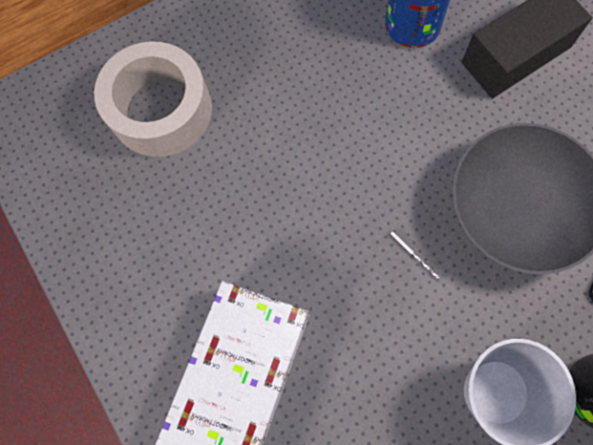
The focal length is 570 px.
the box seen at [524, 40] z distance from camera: 581mm.
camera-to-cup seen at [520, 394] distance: 535mm.
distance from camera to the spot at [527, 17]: 588mm.
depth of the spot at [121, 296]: 587mm.
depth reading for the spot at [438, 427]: 535mm.
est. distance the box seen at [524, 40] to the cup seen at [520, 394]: 362mm.
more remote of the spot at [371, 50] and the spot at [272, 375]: The spot at [371, 50].
